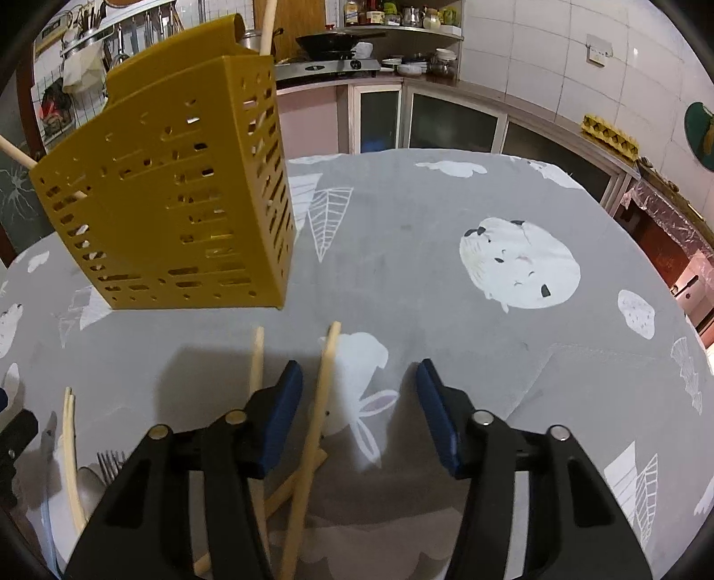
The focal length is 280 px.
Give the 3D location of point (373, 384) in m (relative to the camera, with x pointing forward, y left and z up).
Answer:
(0.122, -0.007, -0.042)

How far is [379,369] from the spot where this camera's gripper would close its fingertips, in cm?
0.9

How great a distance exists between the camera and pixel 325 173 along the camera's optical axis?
0.787 ft

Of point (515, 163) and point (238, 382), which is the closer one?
point (238, 382)

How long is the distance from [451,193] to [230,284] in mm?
194

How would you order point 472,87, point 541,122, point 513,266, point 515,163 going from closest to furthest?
point 513,266 → point 515,163 → point 541,122 → point 472,87

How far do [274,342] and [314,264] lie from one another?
0.06m

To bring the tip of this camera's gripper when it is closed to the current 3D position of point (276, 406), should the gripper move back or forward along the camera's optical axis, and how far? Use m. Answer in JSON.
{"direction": "back", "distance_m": 0.048}

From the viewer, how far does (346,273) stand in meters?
0.17

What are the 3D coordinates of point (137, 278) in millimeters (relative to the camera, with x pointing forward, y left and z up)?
(128, 135, 9)

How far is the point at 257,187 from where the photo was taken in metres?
0.11

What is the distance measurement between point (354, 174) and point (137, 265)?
19.6 cm

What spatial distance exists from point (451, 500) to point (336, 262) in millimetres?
147

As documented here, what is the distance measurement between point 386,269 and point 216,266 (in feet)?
0.32

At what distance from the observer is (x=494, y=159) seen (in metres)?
0.28

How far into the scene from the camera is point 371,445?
0.10m

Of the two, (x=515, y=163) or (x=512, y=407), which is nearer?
(x=512, y=407)

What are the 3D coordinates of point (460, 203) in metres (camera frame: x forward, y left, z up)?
(0.215, -0.087, 0.077)

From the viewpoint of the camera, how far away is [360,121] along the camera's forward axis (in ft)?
3.53

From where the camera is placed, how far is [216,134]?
0.259 feet

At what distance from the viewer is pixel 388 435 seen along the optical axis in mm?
107

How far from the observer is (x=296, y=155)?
105.3 centimetres

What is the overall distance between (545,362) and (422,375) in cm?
8.0

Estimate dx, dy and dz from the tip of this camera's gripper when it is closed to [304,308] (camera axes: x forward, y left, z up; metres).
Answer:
(0.022, 0.031, 0.028)

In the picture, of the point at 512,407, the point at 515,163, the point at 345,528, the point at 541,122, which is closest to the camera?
the point at 345,528

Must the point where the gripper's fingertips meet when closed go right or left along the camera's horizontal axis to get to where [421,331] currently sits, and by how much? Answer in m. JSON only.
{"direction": "right", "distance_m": 0.032}
